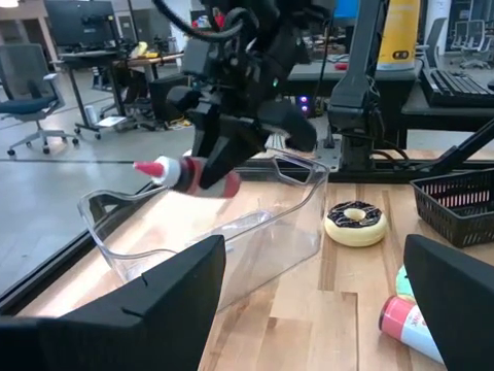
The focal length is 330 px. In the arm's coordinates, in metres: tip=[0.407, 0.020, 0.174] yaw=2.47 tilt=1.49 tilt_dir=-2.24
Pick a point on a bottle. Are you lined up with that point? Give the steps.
Bottle: at (188, 174)
Going straight down, the gripper lands: below the image
Gap right in the image ≈ -0.109 m
Gap up in the image ≈ 0.213 m
Image right, in the arm's axes = (cos(yaw), sin(yaw)) = (cos(2.47), sin(2.47)) = (-0.783, 0.622)
Image up, in the arm's axes = (-sin(yaw), cos(yaw)) = (-0.622, -0.783)
Move = gap right × image right + gap up × image up = -0.109 × (-0.783, 0.622) + 0.213 × (-0.622, -0.783) = (-0.047, -0.235) m
New position = tip + move = (0.407, 0.020) + (-0.047, -0.235) = (0.360, -0.215) m
Length of the move = √((-0.047)² + (-0.235)²) = 0.240 m
Lined up (within 0.02 m)? 0.240 ≥ 0.02, so no
